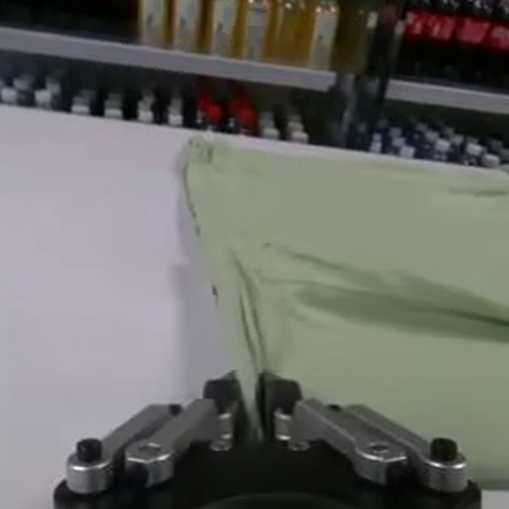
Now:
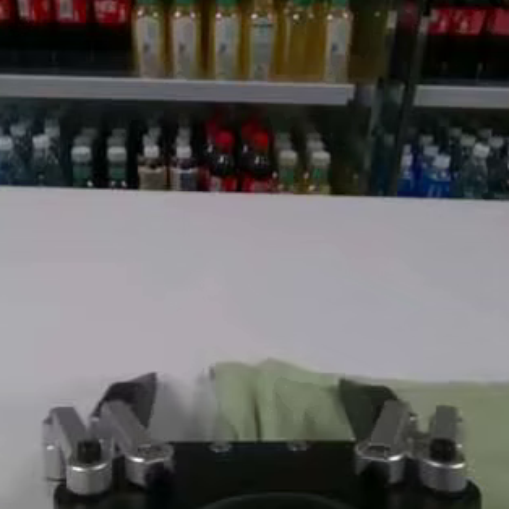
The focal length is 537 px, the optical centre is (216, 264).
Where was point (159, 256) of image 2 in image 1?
[176, 171]
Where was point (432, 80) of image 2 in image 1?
[403, 76]
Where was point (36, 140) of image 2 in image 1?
[38, 94]
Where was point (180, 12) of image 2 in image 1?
out of view
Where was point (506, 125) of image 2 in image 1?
[467, 126]
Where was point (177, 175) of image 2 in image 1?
hidden
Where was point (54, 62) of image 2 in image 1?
[62, 23]
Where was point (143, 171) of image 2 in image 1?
hidden
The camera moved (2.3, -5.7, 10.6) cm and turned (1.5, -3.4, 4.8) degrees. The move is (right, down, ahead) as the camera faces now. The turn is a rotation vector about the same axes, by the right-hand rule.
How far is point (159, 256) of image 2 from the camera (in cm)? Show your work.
Match in image 1: (176, 171)
Lens distortion: small
With the camera's turn undone = (176, 171) rotated by (-1.5, 3.4, -4.8) degrees = (201, 188)
Shift in y = 188 − 256 = -68 px
Pixels from centre = 188 − 264 = -76 px
Depth = (focal length × move down − pixels from centre × move ahead) ÷ shift = (537 × (-5.7) − (-76) × 10.6) ÷ (-68) = (-3060.9 − (-805.6)) ÷ (-68) = -2255.3 ÷ (-68) = 33.2 cm
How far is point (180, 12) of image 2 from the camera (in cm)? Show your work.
Match in image 1: out of view, so can't triangulate
Depth ≈ 100.7 cm
